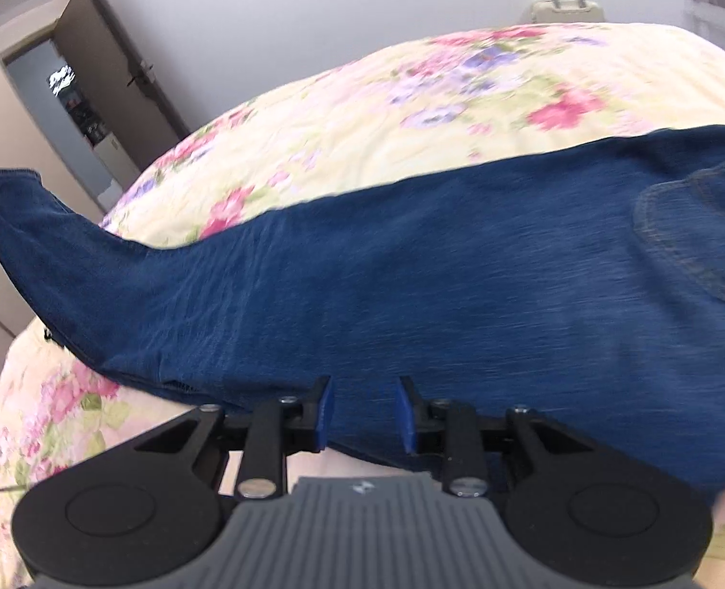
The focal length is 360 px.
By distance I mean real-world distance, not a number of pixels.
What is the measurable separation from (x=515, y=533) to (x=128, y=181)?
4911mm

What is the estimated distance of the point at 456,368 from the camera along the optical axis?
0.173 m

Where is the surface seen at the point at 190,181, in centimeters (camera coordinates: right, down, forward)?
(-33.1, -21.8, 61.2)

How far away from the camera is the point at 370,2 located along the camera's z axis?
1392 mm

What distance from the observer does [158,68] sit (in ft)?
6.112

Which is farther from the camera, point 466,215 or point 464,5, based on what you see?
point 464,5

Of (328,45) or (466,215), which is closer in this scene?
(466,215)

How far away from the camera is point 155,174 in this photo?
0.822 metres

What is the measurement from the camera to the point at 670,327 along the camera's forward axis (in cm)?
12.2

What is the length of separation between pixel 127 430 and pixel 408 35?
6.497ft

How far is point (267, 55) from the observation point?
5.687 ft

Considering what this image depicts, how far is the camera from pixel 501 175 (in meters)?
0.258

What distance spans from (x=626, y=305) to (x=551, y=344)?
0.048 meters

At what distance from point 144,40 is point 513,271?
2.797 meters

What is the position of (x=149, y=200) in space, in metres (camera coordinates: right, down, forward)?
(-0.468, -0.208, 0.671)

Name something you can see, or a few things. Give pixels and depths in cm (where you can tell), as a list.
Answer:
- back pocket [695,235]
- flowered bed [368,101]: 51.1 cm
- pants [417,283]: 22.9 cm

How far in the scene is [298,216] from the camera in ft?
1.081

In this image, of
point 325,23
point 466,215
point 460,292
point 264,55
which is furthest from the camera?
point 264,55
